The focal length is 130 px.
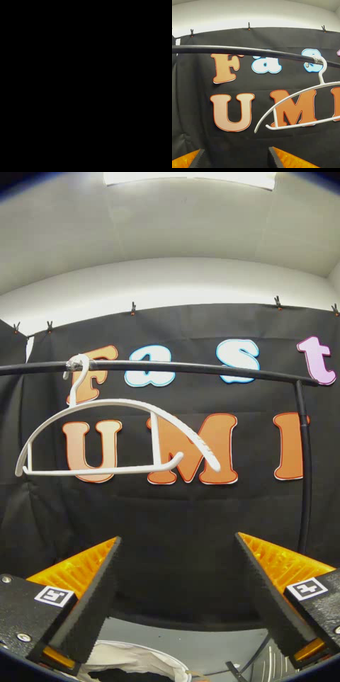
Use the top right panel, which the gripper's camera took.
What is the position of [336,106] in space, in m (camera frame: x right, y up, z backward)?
(0.602, -0.175, -0.828)

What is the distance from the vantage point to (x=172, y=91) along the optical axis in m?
0.87

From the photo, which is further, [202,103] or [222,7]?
[222,7]

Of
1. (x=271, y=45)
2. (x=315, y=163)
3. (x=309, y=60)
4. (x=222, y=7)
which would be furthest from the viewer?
(x=222, y=7)

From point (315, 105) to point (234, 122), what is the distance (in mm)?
599

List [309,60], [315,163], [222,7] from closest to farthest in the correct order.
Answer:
[309,60]
[315,163]
[222,7]

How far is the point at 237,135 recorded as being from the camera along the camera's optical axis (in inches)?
34.37

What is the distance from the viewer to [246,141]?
33.69 inches

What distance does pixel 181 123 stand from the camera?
0.86m

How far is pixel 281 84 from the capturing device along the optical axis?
0.94 meters

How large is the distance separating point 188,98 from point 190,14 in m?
1.71

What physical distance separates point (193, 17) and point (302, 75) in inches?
73.96

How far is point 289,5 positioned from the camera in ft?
6.35

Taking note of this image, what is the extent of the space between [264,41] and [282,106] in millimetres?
654

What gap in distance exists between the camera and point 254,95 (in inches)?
36.51

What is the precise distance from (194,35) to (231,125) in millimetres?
1064

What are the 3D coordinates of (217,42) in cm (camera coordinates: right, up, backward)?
(-35.0, 44.8, -115.5)

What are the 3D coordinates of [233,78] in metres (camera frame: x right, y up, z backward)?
(-0.170, 0.042, -0.964)

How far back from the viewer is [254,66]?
1002 mm

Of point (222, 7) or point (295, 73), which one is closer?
point (295, 73)

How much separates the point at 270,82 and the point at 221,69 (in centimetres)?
39.7

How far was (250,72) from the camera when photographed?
0.98 metres

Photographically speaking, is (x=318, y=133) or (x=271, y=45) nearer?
(x=318, y=133)
